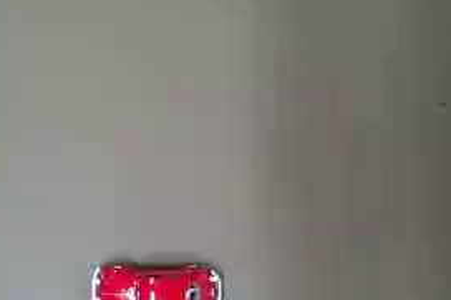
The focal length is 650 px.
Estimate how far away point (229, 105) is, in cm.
58.6
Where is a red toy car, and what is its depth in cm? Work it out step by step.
Pixel: (163, 292)
Endpoints: (92, 290), (221, 290)
Size in the image = 221 − 92 = 129 px
True size ≈ 11.8 cm
Distance from the camera = focal length × true size ÷ size in the image = 650 × 11.8 ÷ 129 = 59.5 cm
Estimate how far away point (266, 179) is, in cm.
59.4
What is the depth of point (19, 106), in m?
0.586
